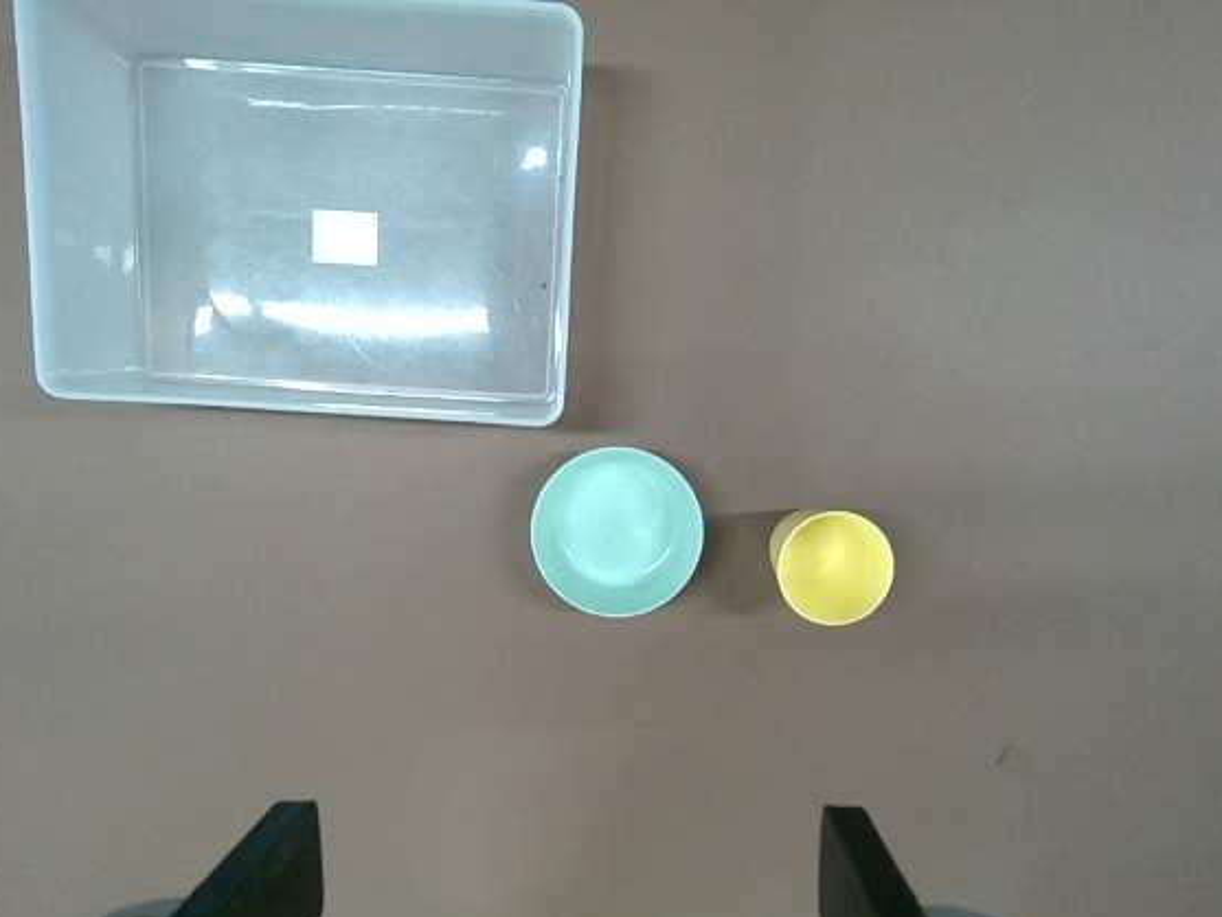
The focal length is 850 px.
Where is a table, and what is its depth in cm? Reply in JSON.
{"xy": [575, 852], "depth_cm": 67.8}
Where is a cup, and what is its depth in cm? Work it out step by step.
Location: (834, 567)
Edge pixels: (832, 512), (832, 626)
Apparent span = 626 - 512 = 114 px
Physical span: about 7.7 cm
Depth = focal length * physical span / apparent span = 850 * 7.7 / 114 = 57.4 cm
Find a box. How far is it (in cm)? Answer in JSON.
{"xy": [80, 264], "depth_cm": 54.4}
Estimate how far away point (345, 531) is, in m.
0.63
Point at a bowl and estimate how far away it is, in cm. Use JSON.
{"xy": [617, 534], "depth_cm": 63.4}
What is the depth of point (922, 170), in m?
0.59
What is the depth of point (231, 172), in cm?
58.4
